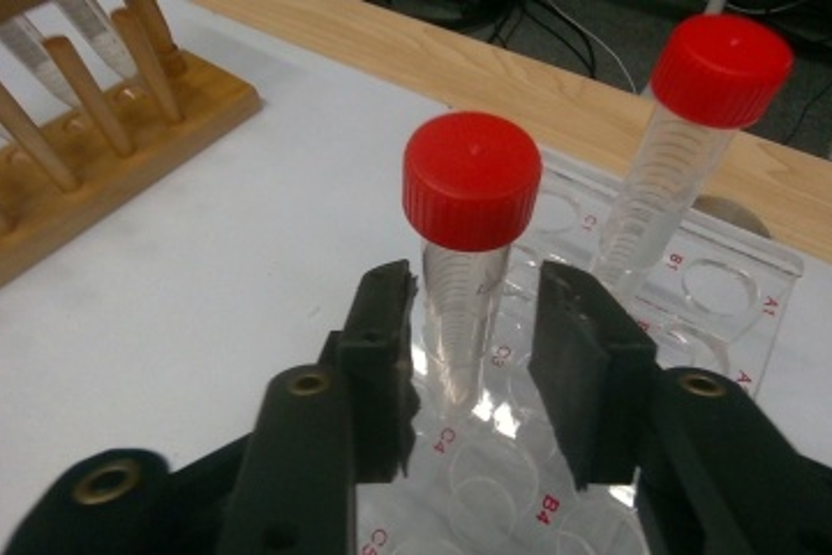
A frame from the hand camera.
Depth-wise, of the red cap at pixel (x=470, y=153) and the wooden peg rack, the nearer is the red cap.
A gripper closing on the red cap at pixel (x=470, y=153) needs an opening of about 2 cm.
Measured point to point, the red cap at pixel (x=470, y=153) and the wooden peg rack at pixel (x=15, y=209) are 24 cm apart.
